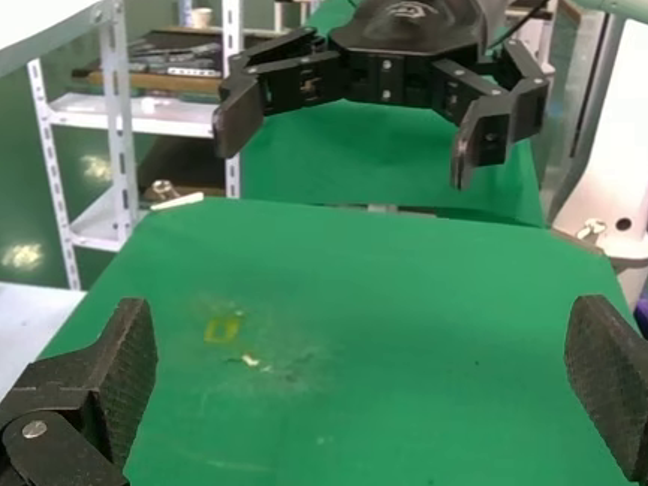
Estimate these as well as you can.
which nearer point [632, 220] or point [324, 151]: Point [324, 151].
